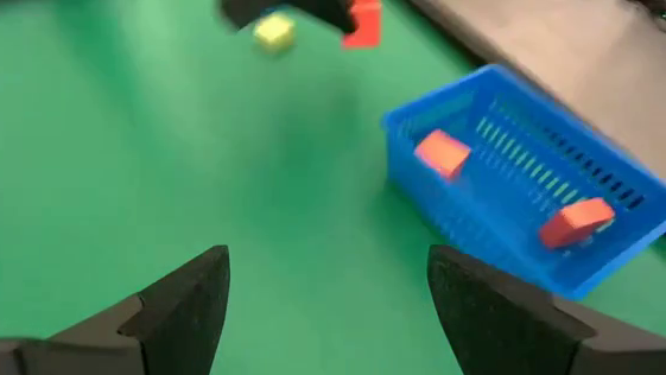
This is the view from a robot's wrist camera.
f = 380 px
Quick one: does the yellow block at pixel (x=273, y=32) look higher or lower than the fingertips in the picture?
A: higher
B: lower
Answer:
A
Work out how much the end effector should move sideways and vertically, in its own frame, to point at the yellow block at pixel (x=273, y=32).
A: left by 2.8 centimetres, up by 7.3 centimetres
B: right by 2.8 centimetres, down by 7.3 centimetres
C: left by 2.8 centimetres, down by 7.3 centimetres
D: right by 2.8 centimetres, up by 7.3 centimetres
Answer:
A
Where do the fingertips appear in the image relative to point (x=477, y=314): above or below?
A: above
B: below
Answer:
A
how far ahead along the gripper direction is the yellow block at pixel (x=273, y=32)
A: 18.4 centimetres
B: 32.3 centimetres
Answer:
B
